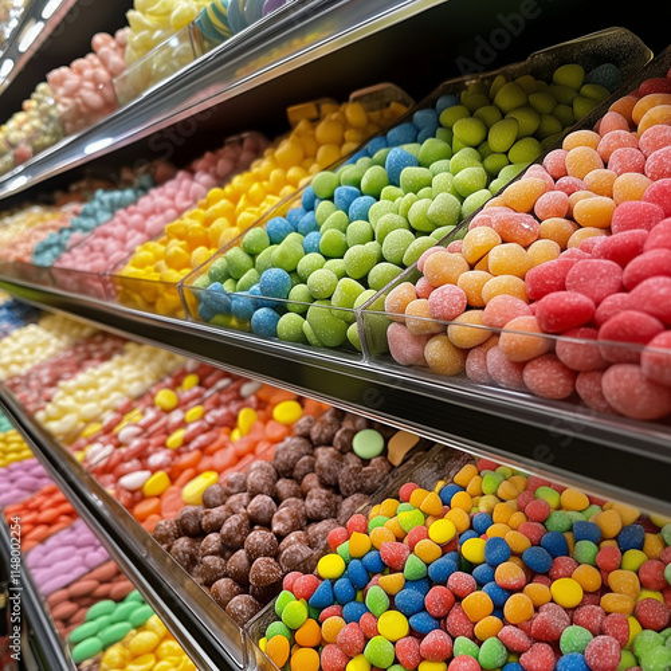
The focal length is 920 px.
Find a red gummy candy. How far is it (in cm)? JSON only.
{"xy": [627, 334], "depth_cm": 34.6}
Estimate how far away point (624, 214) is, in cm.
42.4
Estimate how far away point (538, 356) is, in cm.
37.7
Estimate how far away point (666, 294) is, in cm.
34.4
